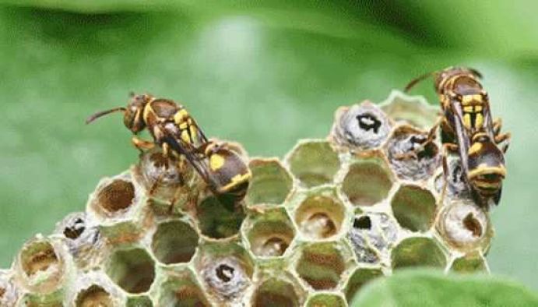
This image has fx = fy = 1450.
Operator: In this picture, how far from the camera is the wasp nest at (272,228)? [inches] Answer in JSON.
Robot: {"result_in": 4.5}
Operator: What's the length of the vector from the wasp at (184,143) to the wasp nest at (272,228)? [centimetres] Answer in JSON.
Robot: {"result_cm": 1.0}
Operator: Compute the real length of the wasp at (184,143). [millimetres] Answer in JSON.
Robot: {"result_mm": 11}
